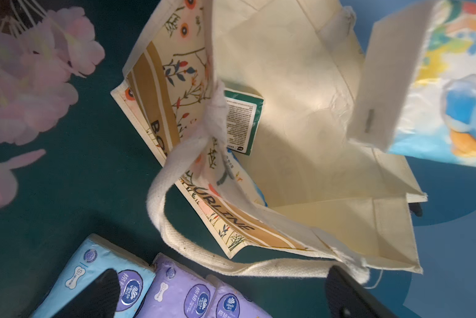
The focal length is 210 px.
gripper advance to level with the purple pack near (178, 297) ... 10.9 cm
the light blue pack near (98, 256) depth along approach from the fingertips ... 10.8 cm
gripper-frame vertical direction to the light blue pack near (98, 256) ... Down
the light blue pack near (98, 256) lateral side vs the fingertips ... Left
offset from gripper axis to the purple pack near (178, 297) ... Left: 6.5 cm, down: 22.5 cm
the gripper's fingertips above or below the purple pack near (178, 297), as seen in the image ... Above
